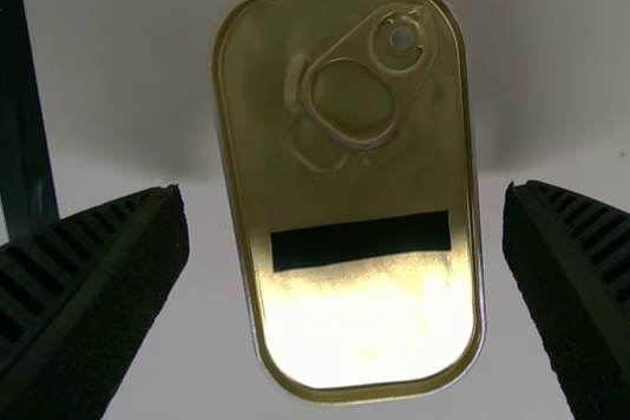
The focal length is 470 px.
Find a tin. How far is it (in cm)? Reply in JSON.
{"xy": [354, 156], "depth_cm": 10.8}
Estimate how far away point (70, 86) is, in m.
0.15
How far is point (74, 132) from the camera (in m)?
0.15
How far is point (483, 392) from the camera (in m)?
0.18
